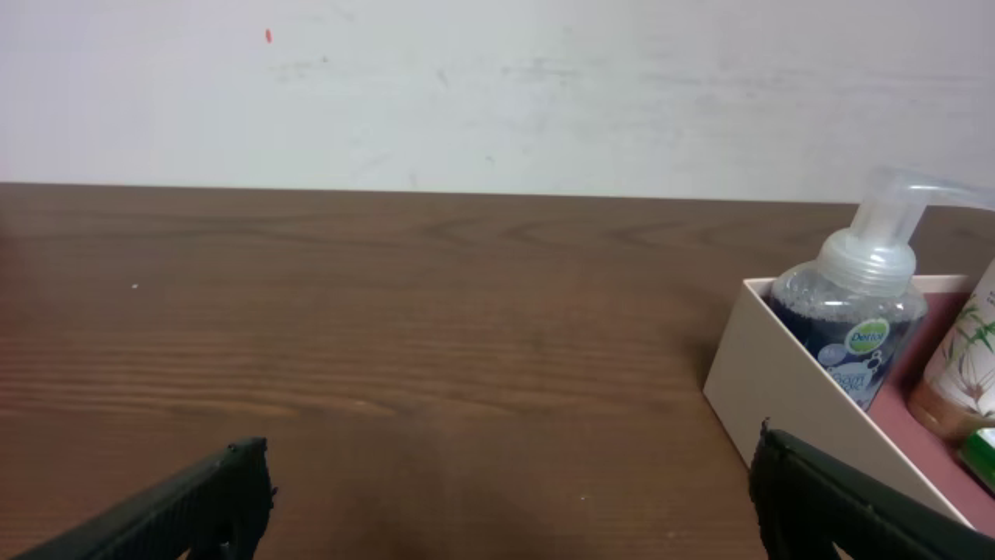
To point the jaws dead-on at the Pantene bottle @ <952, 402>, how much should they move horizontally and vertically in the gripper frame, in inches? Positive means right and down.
+10.8, +5.0

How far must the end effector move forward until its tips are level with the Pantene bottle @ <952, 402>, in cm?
17.1

